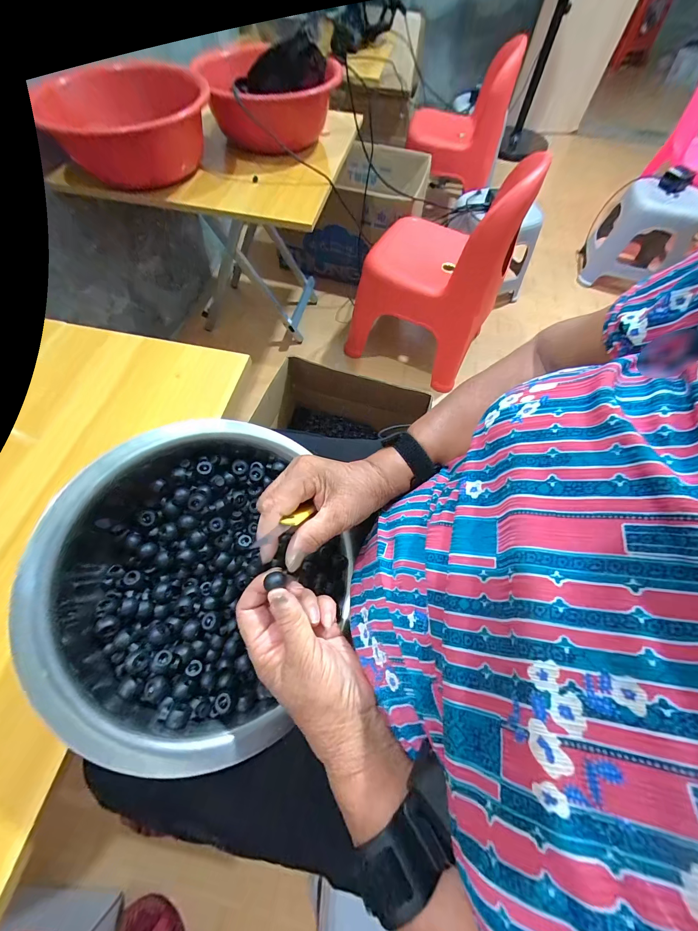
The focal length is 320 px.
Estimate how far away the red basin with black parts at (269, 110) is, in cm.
71.8
